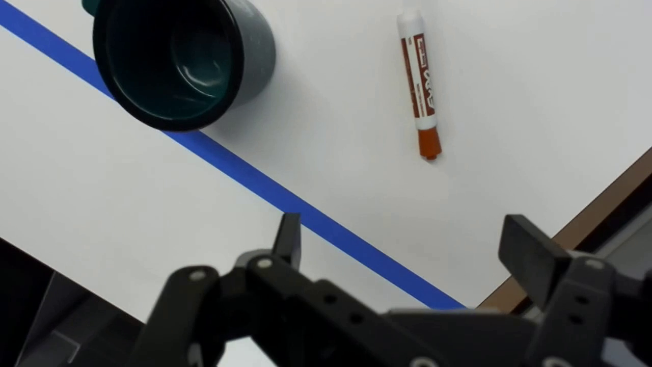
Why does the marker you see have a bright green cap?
Its cap is orange-red, not green.

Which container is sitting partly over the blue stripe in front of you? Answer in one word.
Mug

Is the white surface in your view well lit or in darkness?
The white surface is well lit, with some soft shading.

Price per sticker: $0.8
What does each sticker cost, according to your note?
$0.8 per sticker

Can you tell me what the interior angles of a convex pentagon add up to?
The interior angles of a convex pentagon add up to 540 degrees.

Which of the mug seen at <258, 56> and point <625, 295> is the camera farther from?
the mug seen at <258, 56>

